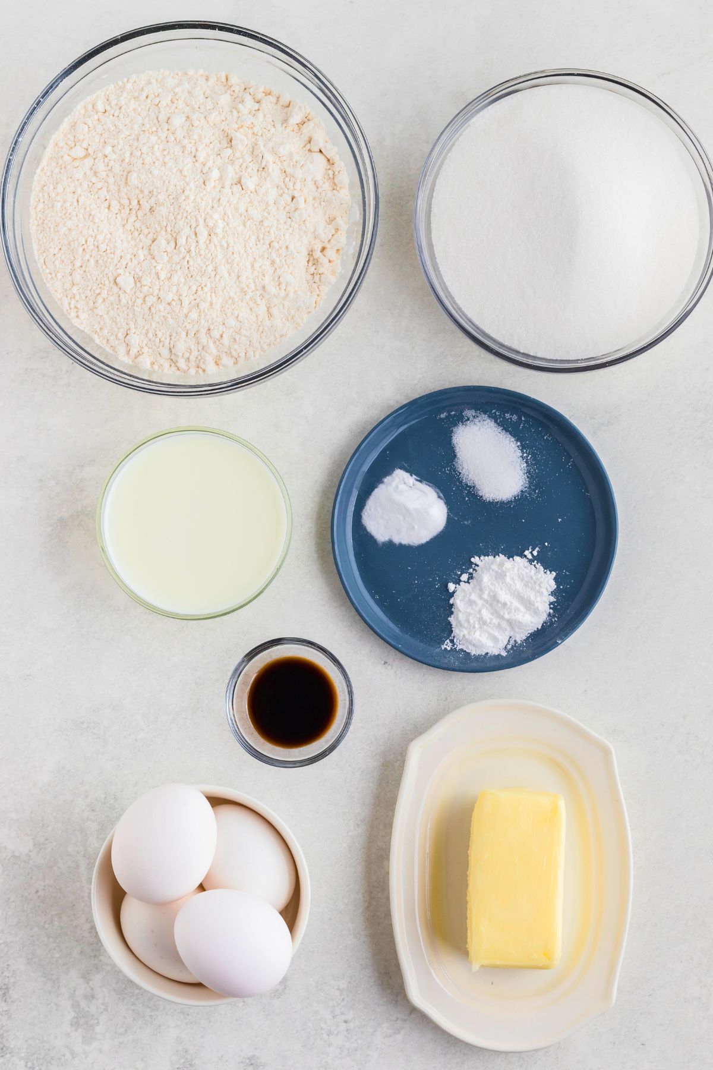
Edge to edge, the blue ceramic plate at 475,524 spans 5.5 inches.
The blue ceramic plate at 475,524 lies at a distance from the stick of butter at 516,878 of about 6.5 inches.
The width of the stick of butter at 516,878 is 1.6 inches.
The physical width of the small glass bowl of milk at 195,524 comes out to 3.6 inches.
The true width of the white ceramic bowl of eggs at 201,893 is 3.8 inches.
